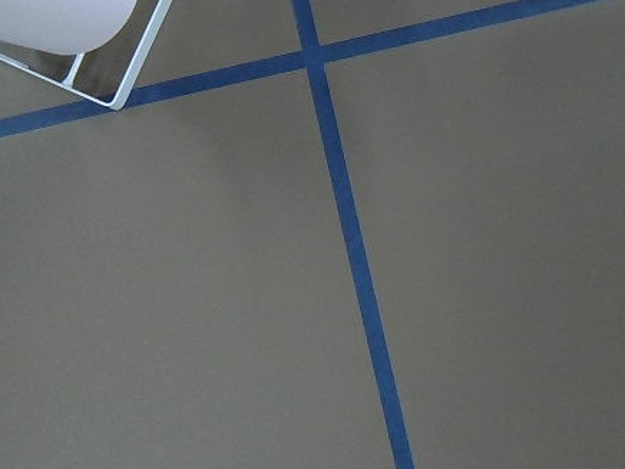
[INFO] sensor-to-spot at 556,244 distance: 0.365m
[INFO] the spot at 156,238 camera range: 0.375m
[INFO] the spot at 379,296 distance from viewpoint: 0.371m
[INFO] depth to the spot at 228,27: 0.368m
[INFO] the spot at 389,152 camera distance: 0.367m
